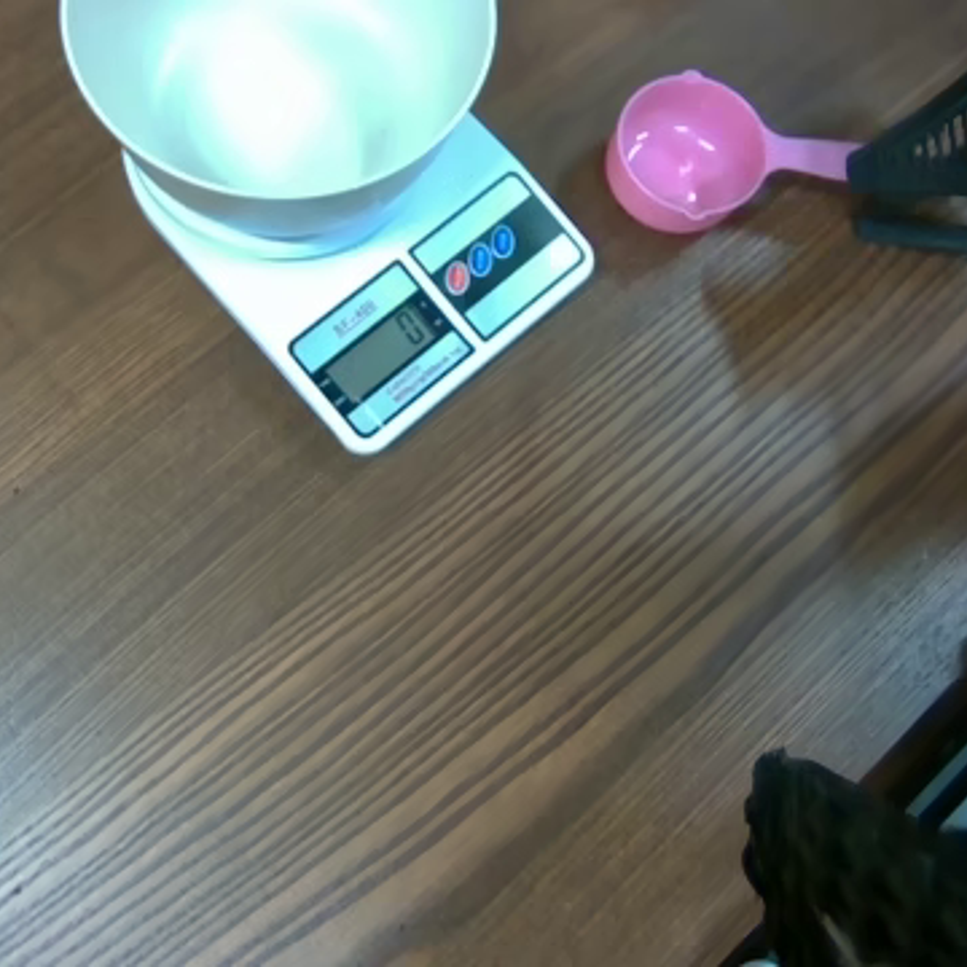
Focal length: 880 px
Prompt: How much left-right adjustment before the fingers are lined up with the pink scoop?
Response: Right by 0.161 metres.

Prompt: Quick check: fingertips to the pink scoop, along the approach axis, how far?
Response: 0.377 metres.

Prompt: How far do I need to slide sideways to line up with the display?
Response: Right by 0.016 metres.

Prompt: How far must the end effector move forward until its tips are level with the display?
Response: 0.313 metres.

